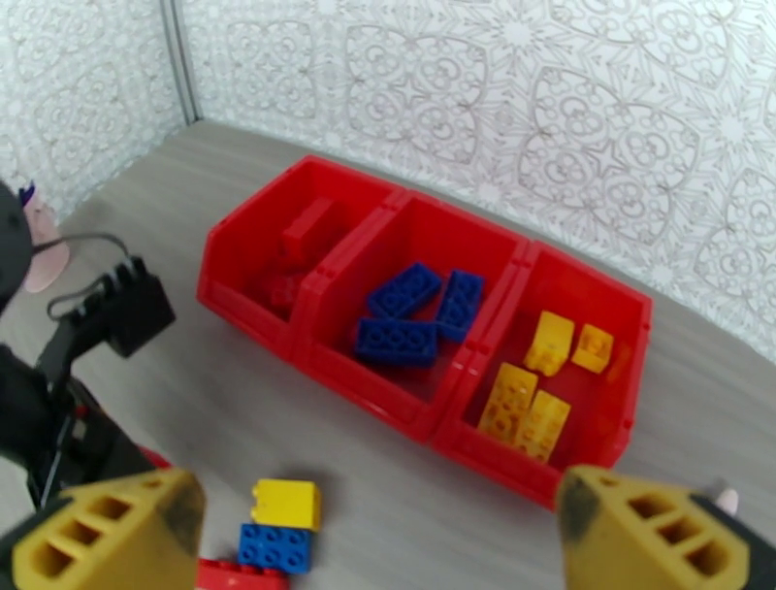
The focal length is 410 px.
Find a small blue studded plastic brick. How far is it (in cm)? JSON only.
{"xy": [405, 343], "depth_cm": 32.9}
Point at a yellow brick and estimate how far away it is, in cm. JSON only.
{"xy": [286, 503], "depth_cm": 23.6}
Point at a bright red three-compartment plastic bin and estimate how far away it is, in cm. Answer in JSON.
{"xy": [295, 263], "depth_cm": 37.8}
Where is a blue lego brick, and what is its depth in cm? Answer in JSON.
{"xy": [407, 291], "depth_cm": 35.8}
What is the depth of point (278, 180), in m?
0.37
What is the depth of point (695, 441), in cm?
27.3
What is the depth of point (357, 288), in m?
0.33
